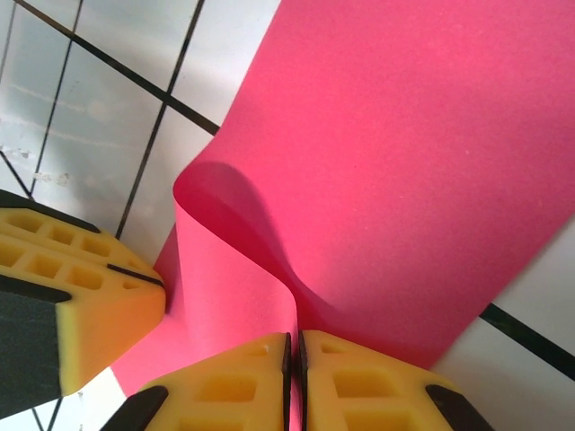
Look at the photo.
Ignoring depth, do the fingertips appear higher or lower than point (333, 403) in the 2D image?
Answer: higher
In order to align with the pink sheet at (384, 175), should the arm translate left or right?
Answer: right
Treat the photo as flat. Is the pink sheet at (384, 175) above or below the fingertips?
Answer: above
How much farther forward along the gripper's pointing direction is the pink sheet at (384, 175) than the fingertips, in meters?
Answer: 0.015 m
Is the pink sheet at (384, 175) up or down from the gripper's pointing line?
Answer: up
